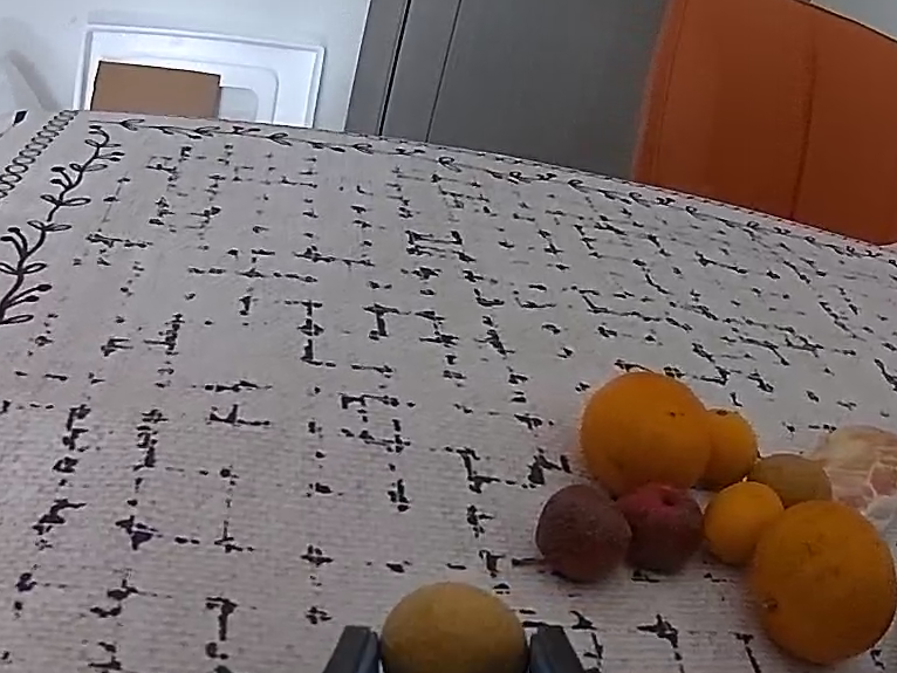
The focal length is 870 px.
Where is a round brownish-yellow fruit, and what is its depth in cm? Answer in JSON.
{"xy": [451, 640], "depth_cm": 14.7}
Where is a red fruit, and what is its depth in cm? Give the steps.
Location: (665, 519)
Opposite edges: (654, 485), (673, 571)
Apparent size = √((673 - 654)² + (571 - 485)²) = 88 px
Real size ≈ 2.4 cm
Depth = focal length · real size / apparent size = 870 · 2.4 / 88 = 23.7 cm
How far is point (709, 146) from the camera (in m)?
0.711
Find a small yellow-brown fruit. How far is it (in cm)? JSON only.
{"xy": [795, 476], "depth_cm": 25.3}
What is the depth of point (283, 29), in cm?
149.9
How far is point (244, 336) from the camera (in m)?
0.275
